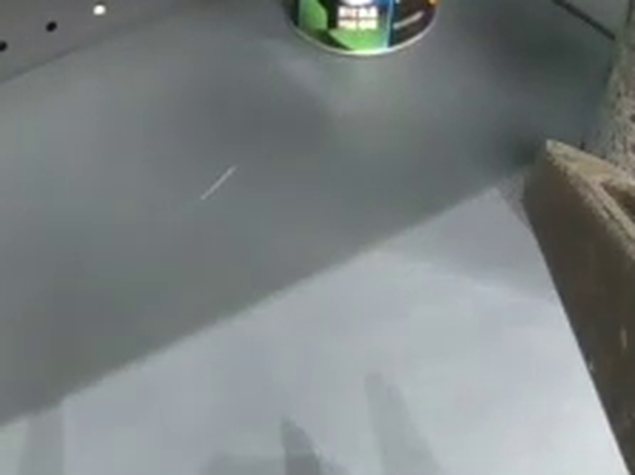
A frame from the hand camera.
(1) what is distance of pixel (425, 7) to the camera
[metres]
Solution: Close to 0.425 m.
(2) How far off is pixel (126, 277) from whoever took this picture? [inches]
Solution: Around 13.3 in.
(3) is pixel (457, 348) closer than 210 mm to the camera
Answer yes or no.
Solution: No
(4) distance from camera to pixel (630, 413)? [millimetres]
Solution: Close to 111 mm.
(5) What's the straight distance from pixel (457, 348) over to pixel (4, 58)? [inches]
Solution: Close to 9.0 in.
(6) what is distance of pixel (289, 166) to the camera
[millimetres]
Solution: 381 mm.
